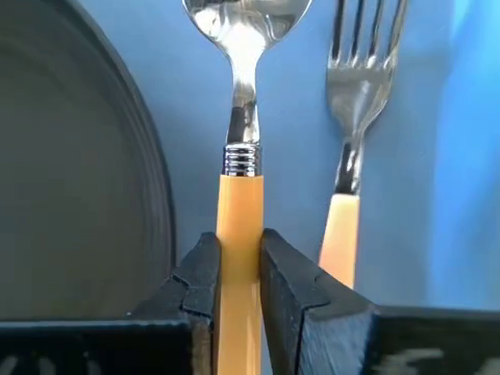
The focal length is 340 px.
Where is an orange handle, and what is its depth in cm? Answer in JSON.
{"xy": [338, 259], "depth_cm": 14.7}
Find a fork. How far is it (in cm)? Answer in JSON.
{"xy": [360, 67], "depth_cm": 13.8}
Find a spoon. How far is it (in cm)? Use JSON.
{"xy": [245, 25], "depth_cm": 9.7}
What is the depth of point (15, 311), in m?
0.216
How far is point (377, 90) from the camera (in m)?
0.137
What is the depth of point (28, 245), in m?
0.204
